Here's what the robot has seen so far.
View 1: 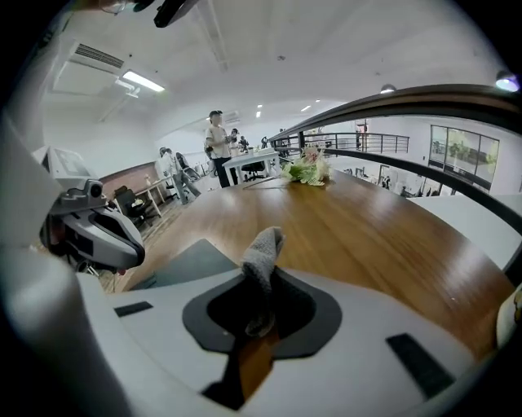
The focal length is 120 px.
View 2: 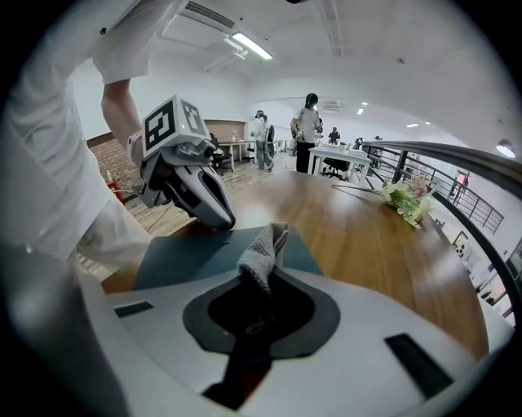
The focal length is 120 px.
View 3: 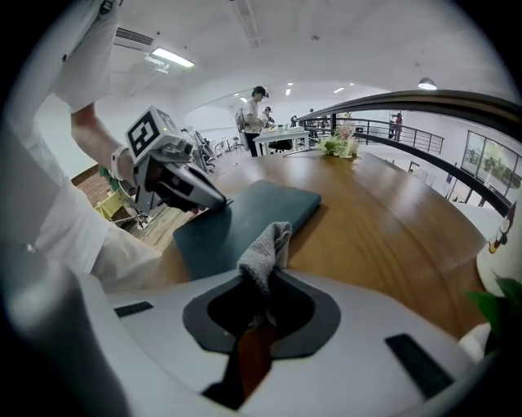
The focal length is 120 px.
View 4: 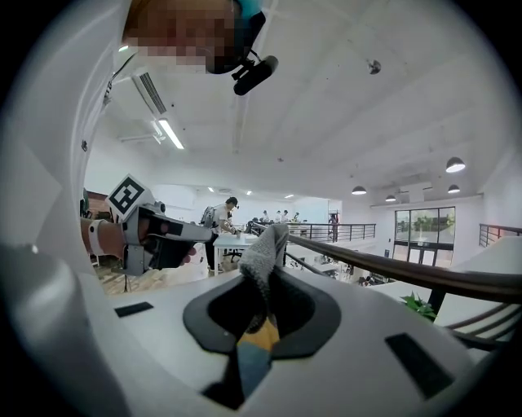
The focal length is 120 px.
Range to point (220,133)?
3067 mm
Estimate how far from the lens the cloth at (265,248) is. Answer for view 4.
104 mm
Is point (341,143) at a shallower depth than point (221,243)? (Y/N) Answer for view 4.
N
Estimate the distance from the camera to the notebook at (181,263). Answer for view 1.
147 mm
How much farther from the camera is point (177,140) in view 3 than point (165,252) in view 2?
33 mm
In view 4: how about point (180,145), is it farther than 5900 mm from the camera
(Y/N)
N
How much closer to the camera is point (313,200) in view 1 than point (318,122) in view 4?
2264 mm
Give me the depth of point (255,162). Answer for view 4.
4000 mm
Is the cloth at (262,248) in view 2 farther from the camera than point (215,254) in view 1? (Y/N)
N
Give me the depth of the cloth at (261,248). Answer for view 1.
104 mm
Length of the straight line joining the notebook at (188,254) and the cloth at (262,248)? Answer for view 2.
97 mm
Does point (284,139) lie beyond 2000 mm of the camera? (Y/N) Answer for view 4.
Y
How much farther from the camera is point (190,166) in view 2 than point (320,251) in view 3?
24 mm
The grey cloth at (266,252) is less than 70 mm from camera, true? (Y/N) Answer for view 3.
N
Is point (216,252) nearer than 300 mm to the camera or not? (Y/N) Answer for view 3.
Y
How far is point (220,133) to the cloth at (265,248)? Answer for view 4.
3832 mm
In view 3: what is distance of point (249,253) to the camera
100 mm
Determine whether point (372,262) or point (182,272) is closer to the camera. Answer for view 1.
Point (372,262)
